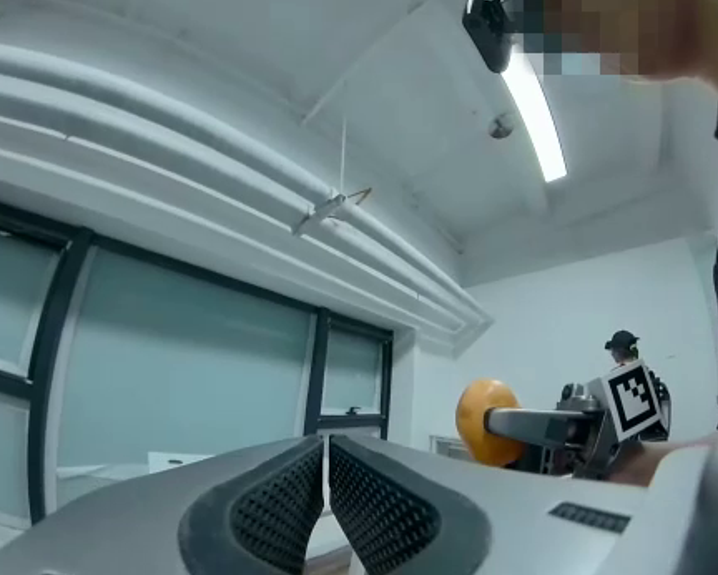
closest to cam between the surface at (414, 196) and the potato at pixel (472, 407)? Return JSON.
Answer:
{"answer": "potato at pixel (472, 407)"}
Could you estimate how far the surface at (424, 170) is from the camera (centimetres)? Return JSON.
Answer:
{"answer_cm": 253.8}
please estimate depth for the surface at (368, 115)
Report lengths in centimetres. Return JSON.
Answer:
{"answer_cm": 200.5}
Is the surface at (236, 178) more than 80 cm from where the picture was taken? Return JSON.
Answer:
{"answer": true}
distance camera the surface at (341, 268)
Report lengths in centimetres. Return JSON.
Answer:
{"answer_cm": 185.7}
